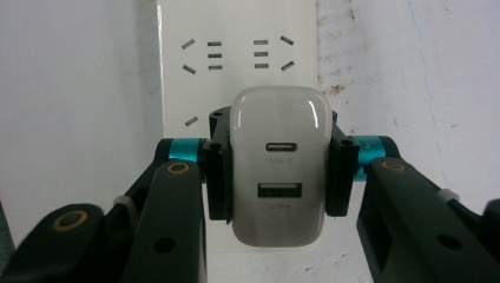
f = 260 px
Hey, how wide's the white USB wall charger (centimeters)? Digits only.
=> 3.4
